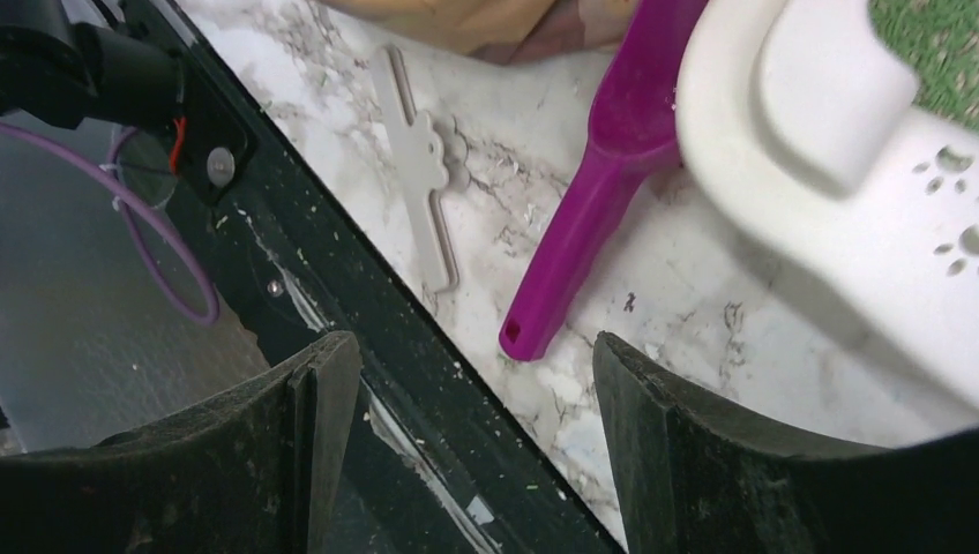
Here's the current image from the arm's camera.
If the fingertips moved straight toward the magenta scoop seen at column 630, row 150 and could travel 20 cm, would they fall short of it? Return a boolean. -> false
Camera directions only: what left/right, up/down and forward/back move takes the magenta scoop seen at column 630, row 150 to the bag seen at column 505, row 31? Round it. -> left 5 cm, then up 6 cm, then forward 2 cm
